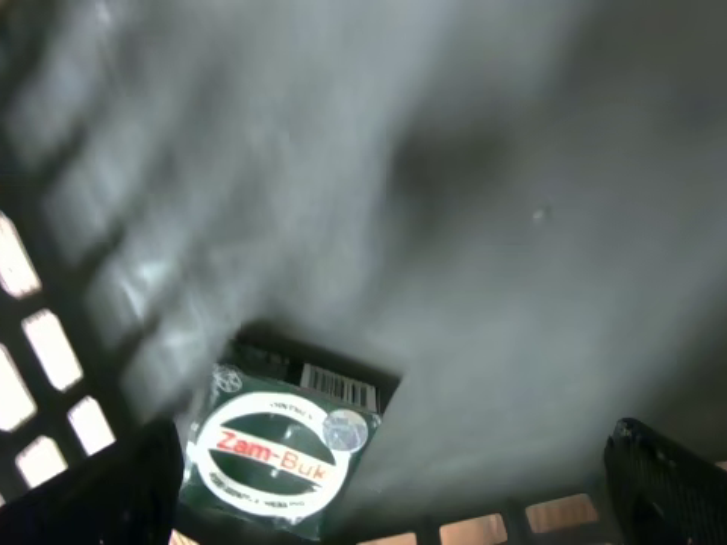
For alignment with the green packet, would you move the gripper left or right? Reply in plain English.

The green packet is positioned to the gripper's left.

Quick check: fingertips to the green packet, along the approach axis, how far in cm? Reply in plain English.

The green packet lies ahead of the gripper tips, along the gripper axis, by 6.4 centimetres.

